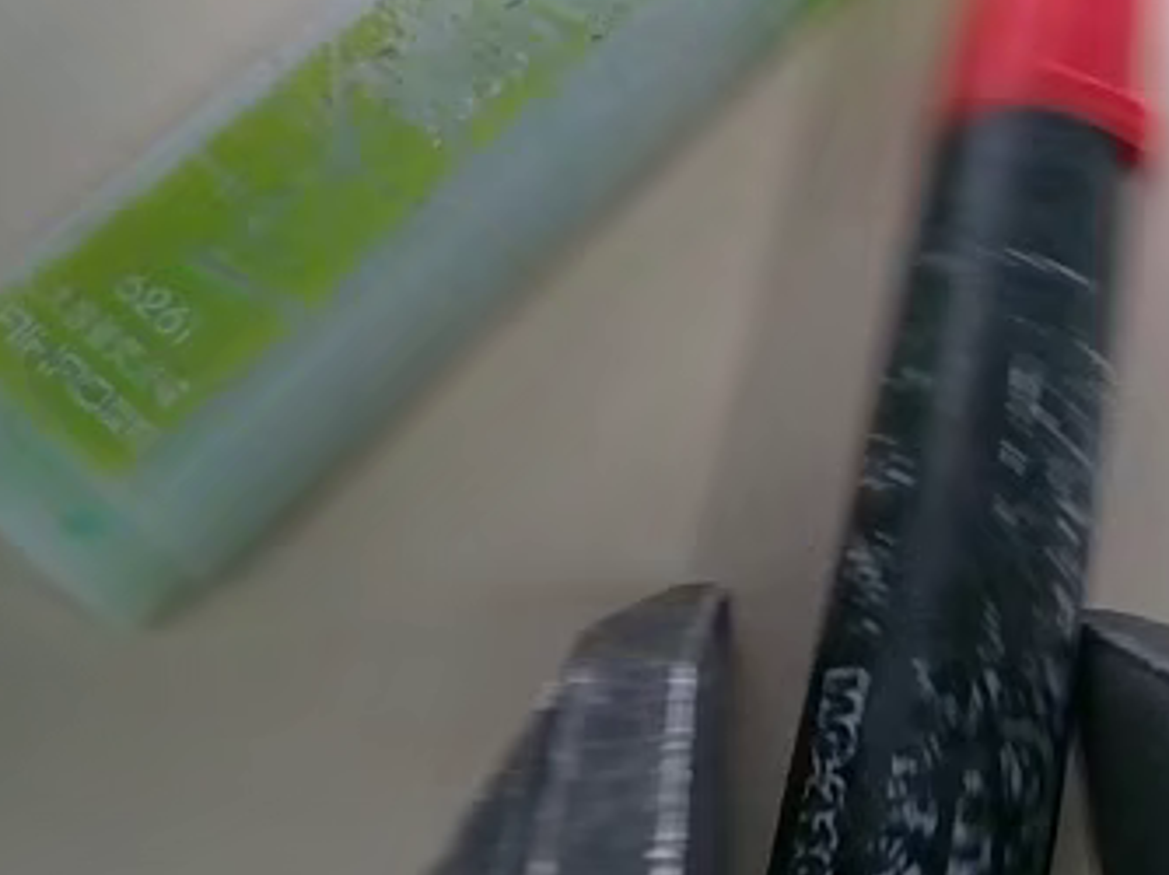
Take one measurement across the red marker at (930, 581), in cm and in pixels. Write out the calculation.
Actual size ≈ 1.6 cm
Edges: (839, 567), (1078, 605)
Size in the image = √((1078 - 839)² + (605 - 567)²) = 242 px
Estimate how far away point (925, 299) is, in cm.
10.0
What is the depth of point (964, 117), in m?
0.105
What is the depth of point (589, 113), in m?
0.108
